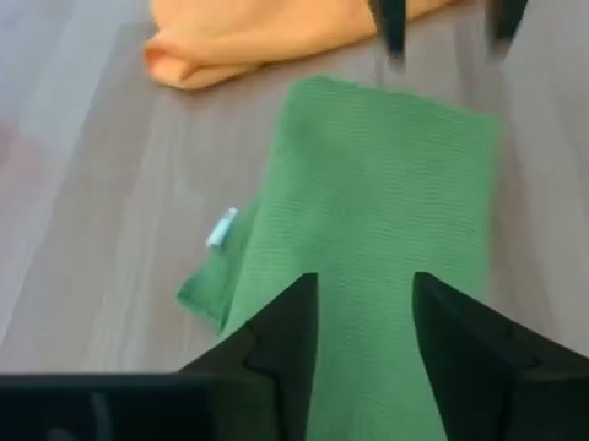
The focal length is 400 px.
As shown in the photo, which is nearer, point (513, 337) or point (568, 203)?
point (513, 337)

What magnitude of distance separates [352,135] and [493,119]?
0.236 feet

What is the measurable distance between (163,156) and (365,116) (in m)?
0.120

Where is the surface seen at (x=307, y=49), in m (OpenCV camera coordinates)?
(0.008, -0.105, 0.245)

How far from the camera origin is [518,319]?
0.527ft

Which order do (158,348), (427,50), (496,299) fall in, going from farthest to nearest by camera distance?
(427,50) → (158,348) → (496,299)

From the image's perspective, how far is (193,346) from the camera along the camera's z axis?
18.7 centimetres

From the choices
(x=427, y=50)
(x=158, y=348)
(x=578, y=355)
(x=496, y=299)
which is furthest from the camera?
(x=427, y=50)

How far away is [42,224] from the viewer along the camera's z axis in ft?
0.778

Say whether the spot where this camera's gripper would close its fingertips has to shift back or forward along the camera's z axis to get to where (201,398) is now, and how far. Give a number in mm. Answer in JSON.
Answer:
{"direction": "back", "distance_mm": 72}

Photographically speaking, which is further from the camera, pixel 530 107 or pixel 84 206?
pixel 84 206

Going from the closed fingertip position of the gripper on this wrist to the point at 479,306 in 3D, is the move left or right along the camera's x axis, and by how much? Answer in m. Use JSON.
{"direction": "right", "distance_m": 0.018}

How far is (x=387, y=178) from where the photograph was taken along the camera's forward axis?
188 mm

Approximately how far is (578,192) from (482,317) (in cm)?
14.7

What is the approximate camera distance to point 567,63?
20.9 cm

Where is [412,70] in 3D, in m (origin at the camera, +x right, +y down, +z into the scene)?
(0.070, -0.089, 0.230)

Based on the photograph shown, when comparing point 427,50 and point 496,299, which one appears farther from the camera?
point 427,50

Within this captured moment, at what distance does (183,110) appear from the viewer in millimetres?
253

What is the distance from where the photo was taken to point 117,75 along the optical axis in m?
0.280

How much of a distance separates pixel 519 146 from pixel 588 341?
0.322ft

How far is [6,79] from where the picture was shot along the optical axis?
30.3 cm

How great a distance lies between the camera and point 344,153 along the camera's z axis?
0.639 ft

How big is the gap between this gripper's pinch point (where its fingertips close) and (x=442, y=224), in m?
0.084

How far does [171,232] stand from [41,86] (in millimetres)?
167

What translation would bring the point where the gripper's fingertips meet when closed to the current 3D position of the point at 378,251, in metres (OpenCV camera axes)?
(0.018, -0.006, 0.067)

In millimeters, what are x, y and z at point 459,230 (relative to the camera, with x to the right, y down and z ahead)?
(75, 5, 173)

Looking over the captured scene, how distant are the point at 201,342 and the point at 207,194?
0.079 meters
